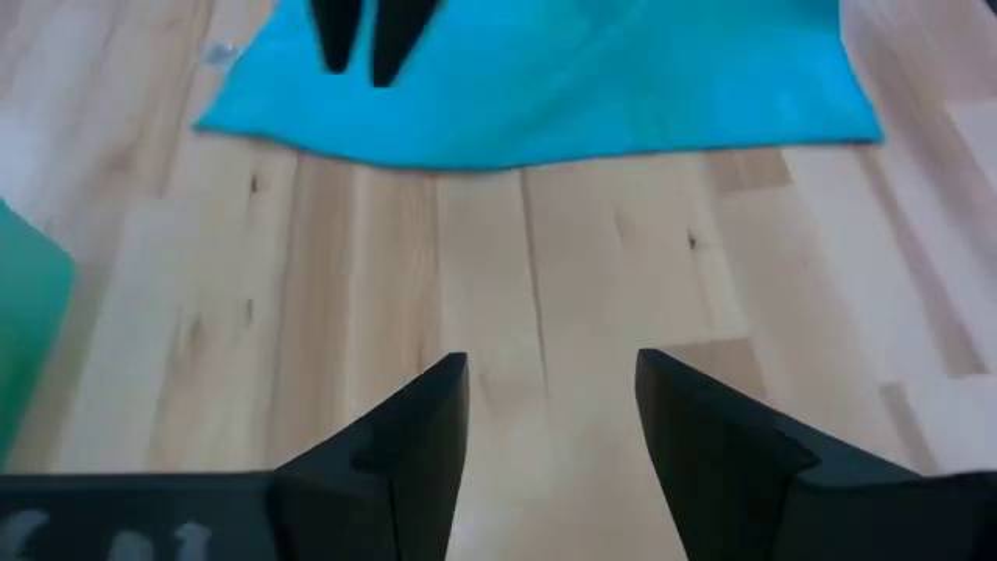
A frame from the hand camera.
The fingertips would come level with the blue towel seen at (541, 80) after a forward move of 215 millimetres.
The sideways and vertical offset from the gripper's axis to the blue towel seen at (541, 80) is 11 millimetres right and 68 millimetres up.
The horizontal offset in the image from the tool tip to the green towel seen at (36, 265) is 242 millimetres left.
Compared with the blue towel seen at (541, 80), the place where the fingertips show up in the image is lower.
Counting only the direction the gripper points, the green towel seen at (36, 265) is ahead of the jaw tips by 139 millimetres.
